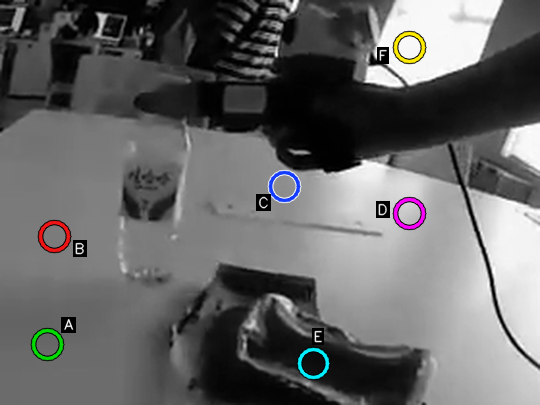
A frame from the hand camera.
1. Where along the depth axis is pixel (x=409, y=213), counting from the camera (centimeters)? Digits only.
86.0
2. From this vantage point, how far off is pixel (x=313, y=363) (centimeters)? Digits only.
26.7
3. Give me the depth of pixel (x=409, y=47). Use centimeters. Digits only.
401.0
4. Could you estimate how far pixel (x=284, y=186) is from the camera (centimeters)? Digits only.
79.4
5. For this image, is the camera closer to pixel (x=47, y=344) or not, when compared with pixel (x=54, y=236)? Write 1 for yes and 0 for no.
1
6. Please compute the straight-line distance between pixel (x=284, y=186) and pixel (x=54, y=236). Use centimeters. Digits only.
46.9
